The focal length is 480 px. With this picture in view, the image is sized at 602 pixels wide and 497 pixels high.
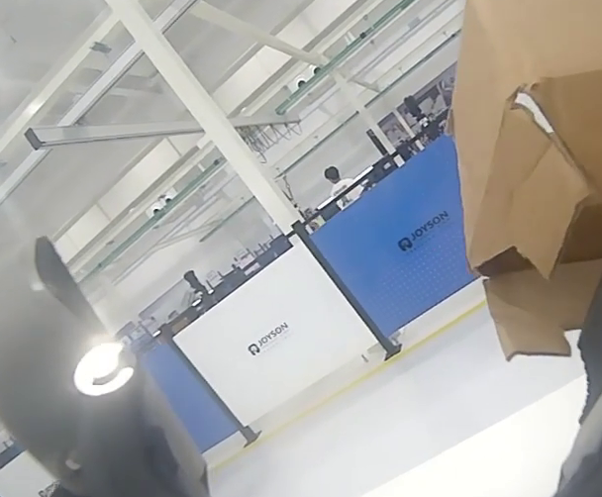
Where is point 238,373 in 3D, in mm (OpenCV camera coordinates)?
(-509, 1029, 4018)

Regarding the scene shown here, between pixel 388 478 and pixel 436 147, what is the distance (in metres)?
2.015

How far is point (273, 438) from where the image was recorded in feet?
12.357

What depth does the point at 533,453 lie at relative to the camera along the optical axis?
56.0cm

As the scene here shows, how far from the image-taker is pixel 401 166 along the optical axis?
124.55 inches

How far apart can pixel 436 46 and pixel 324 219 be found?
12.604 ft

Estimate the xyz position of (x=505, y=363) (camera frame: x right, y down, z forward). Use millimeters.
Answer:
(1029, 588, 2277)

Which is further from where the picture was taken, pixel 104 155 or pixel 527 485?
pixel 104 155

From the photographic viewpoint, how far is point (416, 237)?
10.666ft

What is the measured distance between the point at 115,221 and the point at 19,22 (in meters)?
2.762

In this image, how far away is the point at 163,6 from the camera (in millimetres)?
4809

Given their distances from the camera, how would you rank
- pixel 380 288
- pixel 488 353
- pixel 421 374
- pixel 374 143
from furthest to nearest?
pixel 374 143
pixel 380 288
pixel 421 374
pixel 488 353

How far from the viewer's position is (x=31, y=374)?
8.8 centimetres

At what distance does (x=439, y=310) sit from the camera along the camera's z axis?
137.05 inches

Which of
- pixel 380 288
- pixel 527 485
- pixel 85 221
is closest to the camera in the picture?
pixel 527 485

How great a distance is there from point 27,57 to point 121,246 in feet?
8.370

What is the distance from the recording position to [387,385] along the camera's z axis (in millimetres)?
3084

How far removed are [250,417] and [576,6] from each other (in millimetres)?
4293

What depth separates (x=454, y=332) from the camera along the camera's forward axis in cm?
306.5

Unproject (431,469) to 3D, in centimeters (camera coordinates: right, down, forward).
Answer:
(19.3, 33.3, 68.8)

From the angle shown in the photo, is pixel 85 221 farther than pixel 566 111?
Yes

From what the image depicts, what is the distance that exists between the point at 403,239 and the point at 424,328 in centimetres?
71.6

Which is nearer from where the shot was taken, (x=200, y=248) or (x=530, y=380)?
(x=530, y=380)
